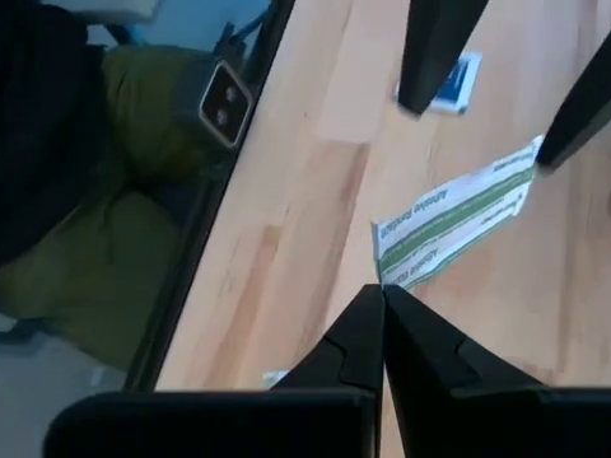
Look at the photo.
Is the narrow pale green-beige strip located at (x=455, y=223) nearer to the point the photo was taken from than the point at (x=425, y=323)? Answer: no
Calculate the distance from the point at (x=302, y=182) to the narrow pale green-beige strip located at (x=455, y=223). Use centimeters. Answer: 16.9 cm
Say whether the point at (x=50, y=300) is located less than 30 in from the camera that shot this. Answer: yes
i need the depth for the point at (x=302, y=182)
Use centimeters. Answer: 28.2 cm
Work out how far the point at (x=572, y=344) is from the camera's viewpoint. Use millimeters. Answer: 202 mm
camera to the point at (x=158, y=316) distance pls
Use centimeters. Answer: 27.8 cm
